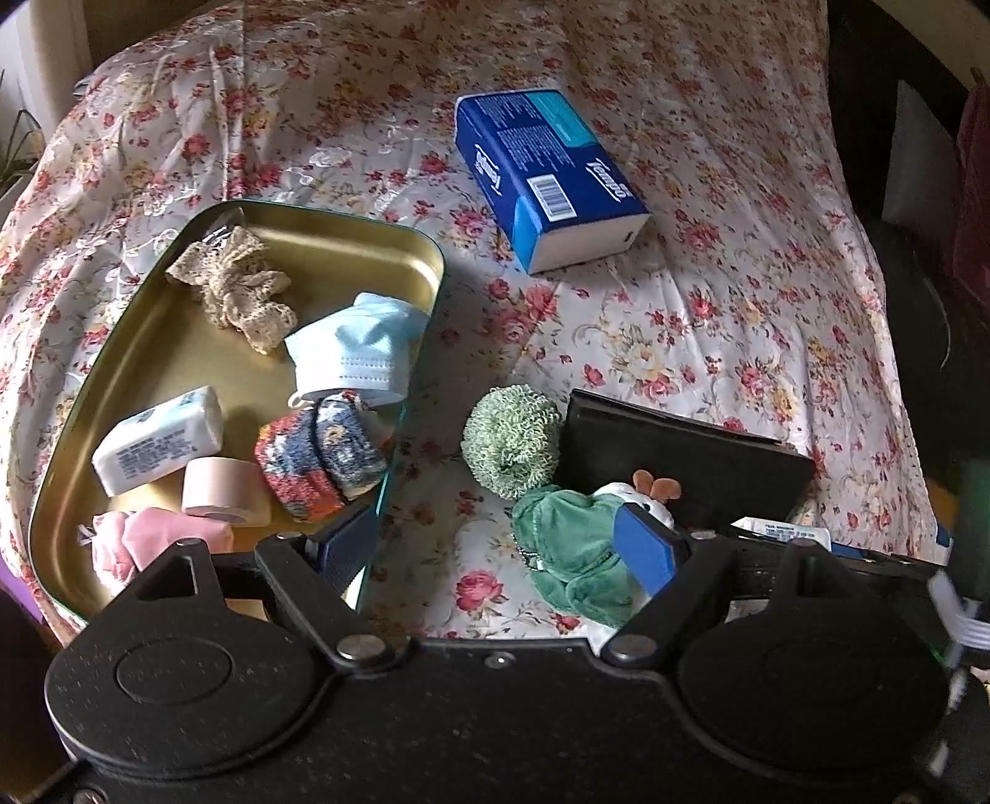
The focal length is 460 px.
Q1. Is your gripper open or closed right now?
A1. It's open

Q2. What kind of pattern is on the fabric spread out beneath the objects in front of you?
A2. Floral

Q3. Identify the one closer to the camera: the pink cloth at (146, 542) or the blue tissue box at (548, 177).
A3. The pink cloth.

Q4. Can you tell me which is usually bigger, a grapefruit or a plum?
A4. A grapefruit

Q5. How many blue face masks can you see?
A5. Just one

